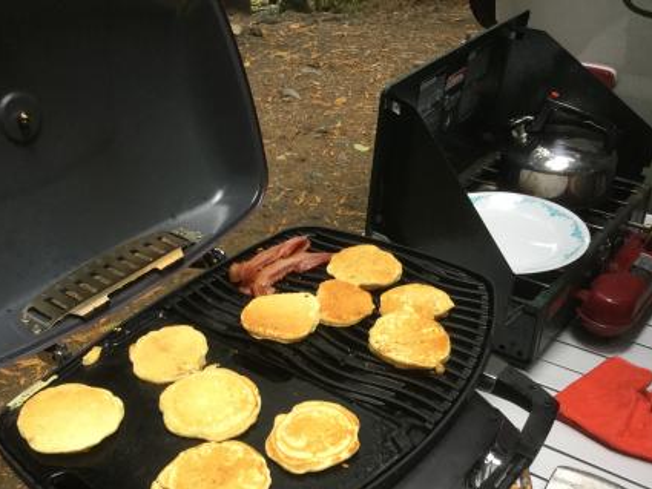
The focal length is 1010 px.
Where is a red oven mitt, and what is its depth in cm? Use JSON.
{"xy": [629, 413], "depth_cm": 156.8}
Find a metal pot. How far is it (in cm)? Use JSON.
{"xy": [562, 155], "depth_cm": 178.6}
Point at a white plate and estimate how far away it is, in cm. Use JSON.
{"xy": [531, 230], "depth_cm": 173.9}
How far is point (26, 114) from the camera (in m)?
1.301
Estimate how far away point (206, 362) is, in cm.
134.9
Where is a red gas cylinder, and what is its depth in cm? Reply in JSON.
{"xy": [631, 281], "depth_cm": 167.4}
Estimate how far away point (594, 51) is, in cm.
201.7
